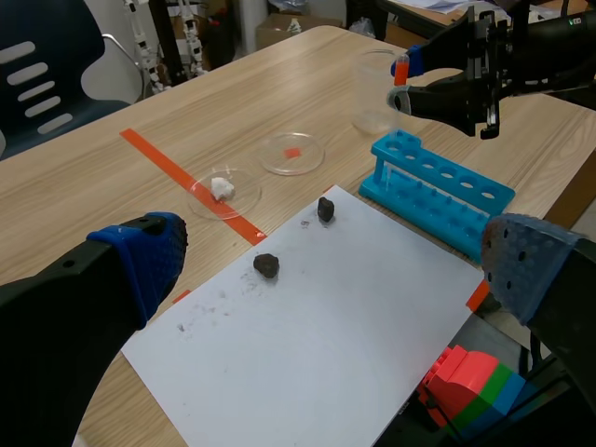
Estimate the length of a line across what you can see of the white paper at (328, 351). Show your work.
Real span: about 21.3 cm
Endpoints: (252, 247), (385, 428)
Span in the image = sqrt((385 - 252)^2 + (428 - 247)^2) = 225 px
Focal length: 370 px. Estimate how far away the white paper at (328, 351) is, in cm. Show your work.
Depth = focal length * real span / span in the image = 370 * 21.3 / 225 = 35.0 cm
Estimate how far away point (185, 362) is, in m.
0.315
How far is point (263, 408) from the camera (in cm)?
28.8
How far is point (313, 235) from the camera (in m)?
0.409
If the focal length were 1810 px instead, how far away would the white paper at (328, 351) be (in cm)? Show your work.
Depth = focal length * real span / span in the image = 1810 * 21.3 / 225 = 171.3 cm
